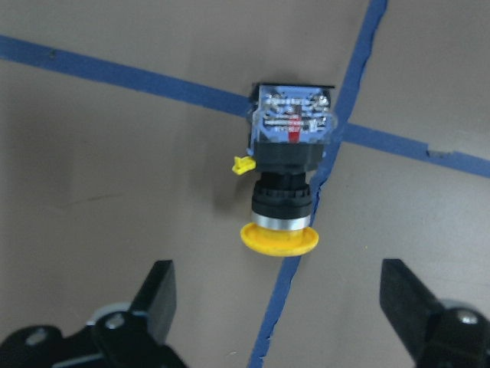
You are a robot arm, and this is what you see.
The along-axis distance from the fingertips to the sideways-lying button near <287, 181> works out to 14mm.
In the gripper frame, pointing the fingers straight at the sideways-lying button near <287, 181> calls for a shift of 5mm right and 37mm up.
